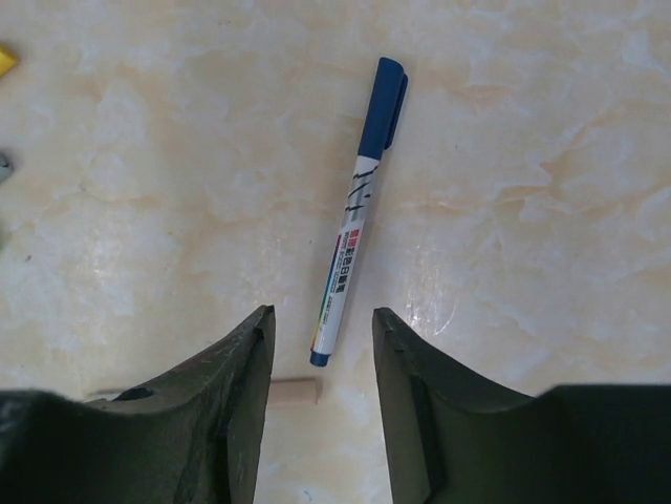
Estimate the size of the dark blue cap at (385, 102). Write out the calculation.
True span: about 4.1 cm
Edge pixels: (371, 158), (396, 61)
Apparent span = sqrt((396 - 371)^2 + (158 - 61)^2) = 100 px
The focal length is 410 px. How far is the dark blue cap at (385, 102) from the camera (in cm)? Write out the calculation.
Distance from the camera = focal length * true span / apparent span = 410 * 4.1 / 100 = 16.8 cm
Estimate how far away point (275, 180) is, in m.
0.19
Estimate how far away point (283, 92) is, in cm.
18.6
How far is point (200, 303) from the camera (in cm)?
20.4
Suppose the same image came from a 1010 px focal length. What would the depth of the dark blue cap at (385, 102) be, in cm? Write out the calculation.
Distance from the camera = focal length * true span / apparent span = 1010 * 4.1 / 100 = 41.4 cm
